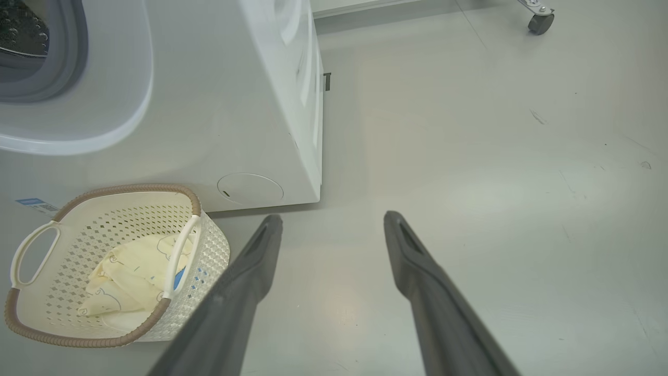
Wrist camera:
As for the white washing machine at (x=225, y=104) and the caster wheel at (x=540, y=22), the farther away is the caster wheel.
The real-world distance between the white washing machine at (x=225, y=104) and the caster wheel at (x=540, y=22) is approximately 83.4cm.
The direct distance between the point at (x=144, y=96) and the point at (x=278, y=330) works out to 36.6cm.
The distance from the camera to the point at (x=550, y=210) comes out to 42.7cm.
